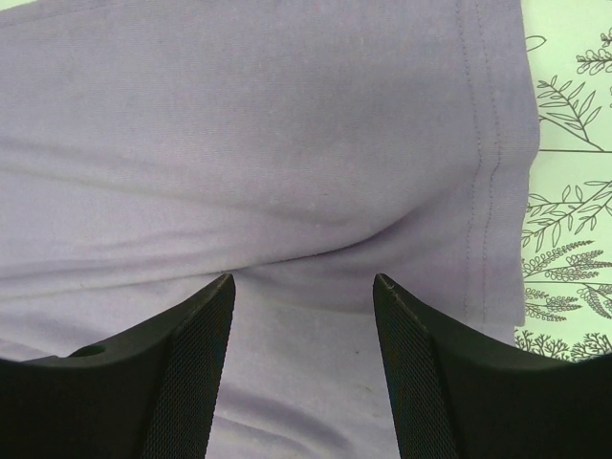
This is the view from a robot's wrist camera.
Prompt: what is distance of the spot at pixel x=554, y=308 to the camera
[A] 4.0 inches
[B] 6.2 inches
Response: [B]

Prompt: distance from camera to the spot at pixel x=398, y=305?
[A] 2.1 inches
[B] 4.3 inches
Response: [B]

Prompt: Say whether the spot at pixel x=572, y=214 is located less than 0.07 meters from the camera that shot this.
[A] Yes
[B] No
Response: [B]

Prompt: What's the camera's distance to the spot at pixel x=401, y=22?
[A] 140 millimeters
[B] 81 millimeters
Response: [A]

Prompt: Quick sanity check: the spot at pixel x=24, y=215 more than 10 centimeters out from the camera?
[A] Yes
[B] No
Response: [A]

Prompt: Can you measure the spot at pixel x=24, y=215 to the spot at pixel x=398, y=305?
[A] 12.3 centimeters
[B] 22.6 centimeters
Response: [B]

